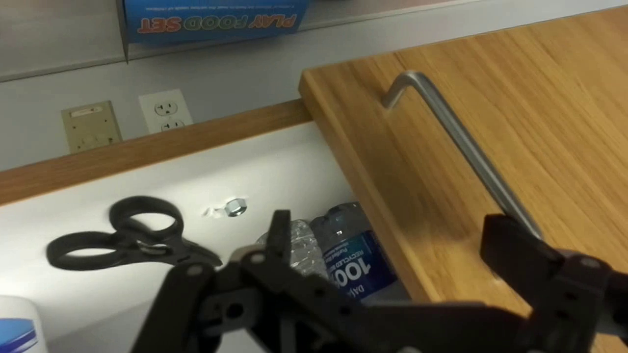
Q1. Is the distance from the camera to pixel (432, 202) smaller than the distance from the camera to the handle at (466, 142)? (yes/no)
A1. no

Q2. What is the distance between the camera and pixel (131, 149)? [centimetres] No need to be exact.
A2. 18 centimetres

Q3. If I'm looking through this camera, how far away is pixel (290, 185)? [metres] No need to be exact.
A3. 0.30 metres

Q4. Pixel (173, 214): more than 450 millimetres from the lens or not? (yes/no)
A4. no

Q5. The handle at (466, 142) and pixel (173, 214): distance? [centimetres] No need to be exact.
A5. 17 centimetres

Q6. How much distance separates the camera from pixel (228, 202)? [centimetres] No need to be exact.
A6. 27 centimetres

